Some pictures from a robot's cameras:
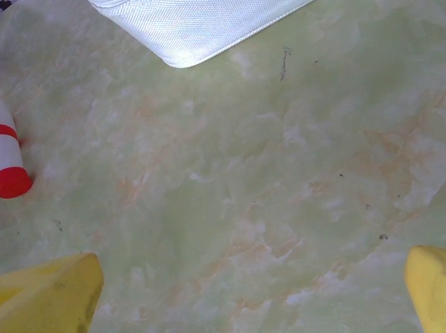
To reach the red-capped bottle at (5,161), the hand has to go left.
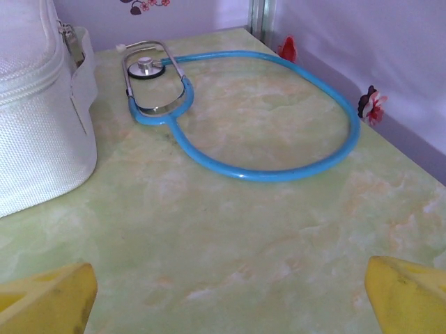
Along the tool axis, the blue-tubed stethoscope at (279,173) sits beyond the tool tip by 12.2 cm.
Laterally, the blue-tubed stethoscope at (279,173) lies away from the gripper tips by 4.0 cm to the right.
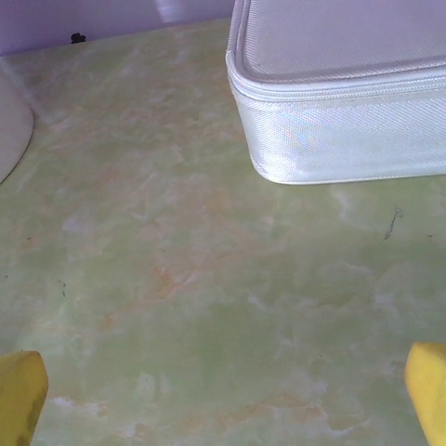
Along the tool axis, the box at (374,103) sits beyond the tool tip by 14.8 cm.
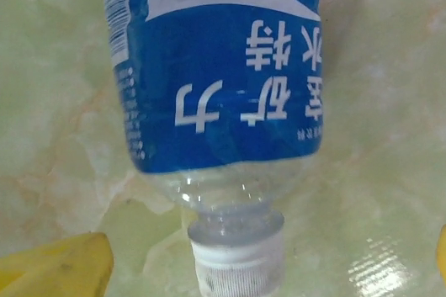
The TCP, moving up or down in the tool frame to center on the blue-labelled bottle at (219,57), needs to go 5.2 cm up.
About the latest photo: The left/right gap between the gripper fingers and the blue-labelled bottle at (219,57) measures 1.3 cm to the left.
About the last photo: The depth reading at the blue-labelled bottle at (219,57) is 7.9 cm.
